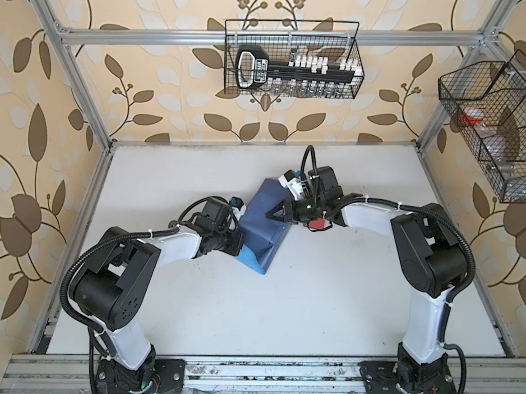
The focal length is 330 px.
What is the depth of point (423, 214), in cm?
58.3
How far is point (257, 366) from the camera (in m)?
0.774
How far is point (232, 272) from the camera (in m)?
0.930
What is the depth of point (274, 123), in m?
1.191
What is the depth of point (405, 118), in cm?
117.5
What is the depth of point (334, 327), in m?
0.845
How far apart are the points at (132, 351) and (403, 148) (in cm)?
109.2
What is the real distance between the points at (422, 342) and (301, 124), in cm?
77.5
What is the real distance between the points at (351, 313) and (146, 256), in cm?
60.3
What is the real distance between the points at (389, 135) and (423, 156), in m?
0.159
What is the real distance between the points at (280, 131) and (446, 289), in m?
0.787
